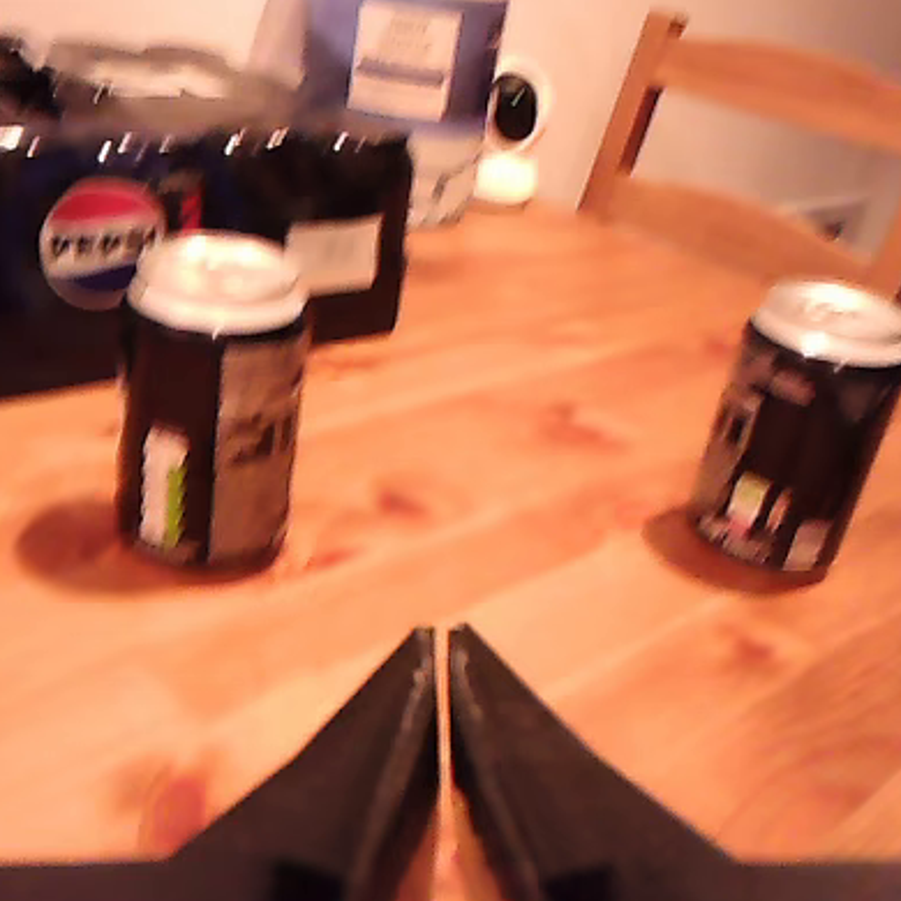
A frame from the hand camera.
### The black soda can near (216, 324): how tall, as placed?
It stands 11.5cm high.

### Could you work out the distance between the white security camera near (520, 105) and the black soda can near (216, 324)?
Estimated: 61.5cm.

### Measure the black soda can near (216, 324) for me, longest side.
12.0cm or so.

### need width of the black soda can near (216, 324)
Approximately 6.0cm.

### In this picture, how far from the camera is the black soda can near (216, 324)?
Maybe 34.0cm.

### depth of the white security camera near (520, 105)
It's 88.3cm away.

